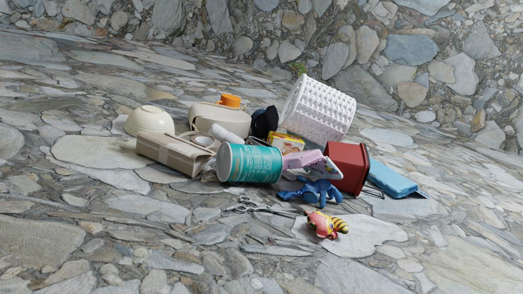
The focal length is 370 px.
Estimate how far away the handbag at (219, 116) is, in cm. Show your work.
Edges: (187, 114), (250, 124)
Physical size across the view ≈ 21.7 cm
Apparent size = √((250 − 187)² + (124 − 114)²) = 64 px
Depth = focal length × physical size / apparent size = 370 × 21.7 / 64 = 125.5 cm
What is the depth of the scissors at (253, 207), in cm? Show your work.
Edges: (224, 210), (298, 213)
Physical size across the view ≈ 16.5 cm
Apparent size = √((298 − 224)² + (213 − 210)²) = 74 px
Depth = focal length × physical size / apparent size = 370 × 16.5 / 74 = 82.5 cm
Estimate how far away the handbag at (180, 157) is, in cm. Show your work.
Edges: (136, 136), (206, 164)
Physical size across the view ≈ 20.1 cm
Apparent size = √((206 − 136)² + (164 − 136)²) = 75 px
Depth = focal length × physical size / apparent size = 370 × 20.1 / 75 = 99.2 cm
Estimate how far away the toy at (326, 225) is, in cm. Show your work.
Edges: (304, 213), (349, 227)
Physical size across the view ≈ 10.2 cm
Apparent size = √((349 − 304)² + (227 − 213)²) = 47 px
Depth = focal length × physical size / apparent size = 370 × 10.2 / 47 = 80.3 cm
